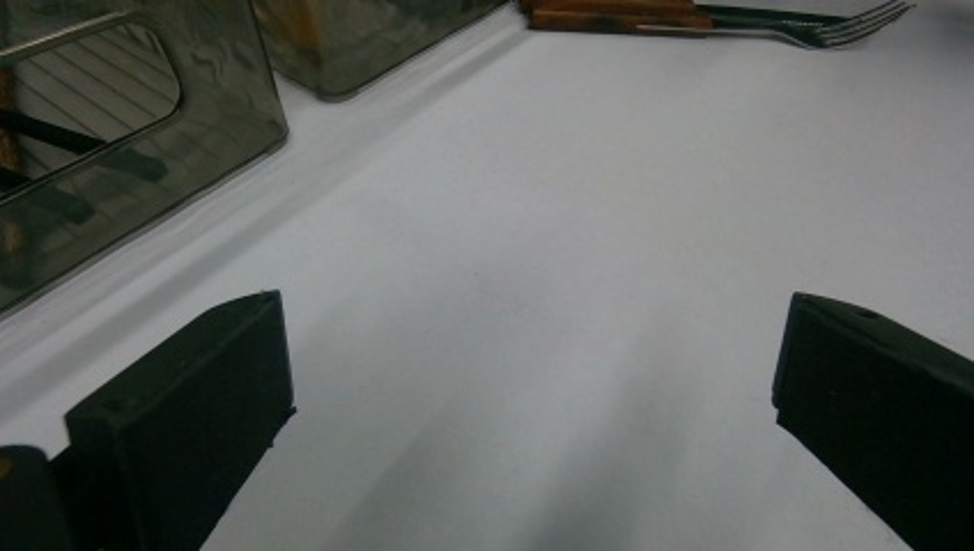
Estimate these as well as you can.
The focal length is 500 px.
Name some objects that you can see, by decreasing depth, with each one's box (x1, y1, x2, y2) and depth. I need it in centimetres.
- clear gray plastic bin: [255, 0, 503, 101], 19.9 cm
- clear gray plastic bin: [0, 0, 287, 312], 19.4 cm

